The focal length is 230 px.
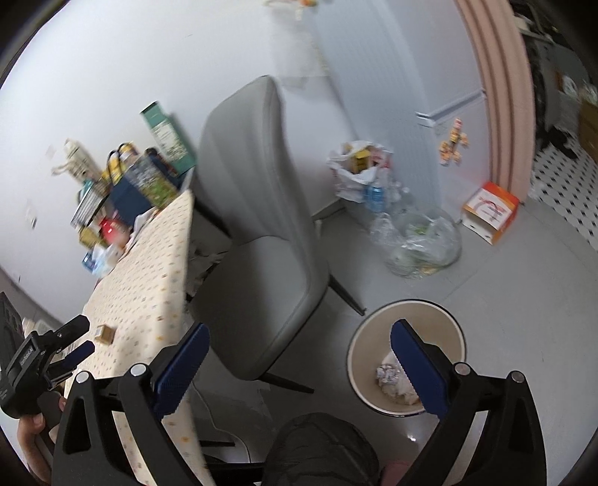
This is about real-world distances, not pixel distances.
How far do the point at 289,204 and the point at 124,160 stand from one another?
20.65 inches

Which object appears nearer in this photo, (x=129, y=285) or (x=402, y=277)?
(x=129, y=285)

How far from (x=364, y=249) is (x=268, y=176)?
81.3cm

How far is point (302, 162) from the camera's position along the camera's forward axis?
3.551 feet

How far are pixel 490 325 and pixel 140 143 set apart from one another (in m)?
1.611

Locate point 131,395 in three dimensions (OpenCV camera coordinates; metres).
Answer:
(-0.054, 0.045, 0.049)

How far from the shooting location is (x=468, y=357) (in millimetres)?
581

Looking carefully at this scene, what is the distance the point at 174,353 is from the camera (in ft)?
0.254

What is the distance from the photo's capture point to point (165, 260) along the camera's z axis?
36.0cm

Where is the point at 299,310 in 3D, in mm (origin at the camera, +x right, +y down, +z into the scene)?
(1, 130, 542)

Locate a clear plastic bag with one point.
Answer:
[422, 243]

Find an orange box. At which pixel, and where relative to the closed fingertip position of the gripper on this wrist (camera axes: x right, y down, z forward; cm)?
(490, 213), offset (82.6, -22.2, 59.7)

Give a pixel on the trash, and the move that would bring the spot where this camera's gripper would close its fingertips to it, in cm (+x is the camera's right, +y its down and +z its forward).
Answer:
[389,378], offset (24.5, 29.5, 40.1)

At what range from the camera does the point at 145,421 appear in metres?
0.041

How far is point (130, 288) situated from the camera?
1.255ft

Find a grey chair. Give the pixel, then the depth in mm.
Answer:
(262, 243), 766 mm

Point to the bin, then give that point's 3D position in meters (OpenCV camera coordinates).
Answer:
(374,337), at (0.172, 0.184, 0.485)

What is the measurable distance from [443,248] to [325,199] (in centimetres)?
72.1

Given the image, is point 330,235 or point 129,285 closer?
point 129,285

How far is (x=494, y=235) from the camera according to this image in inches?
28.34

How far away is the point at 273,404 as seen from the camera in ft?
2.691

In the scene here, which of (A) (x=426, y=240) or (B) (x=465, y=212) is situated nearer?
(A) (x=426, y=240)
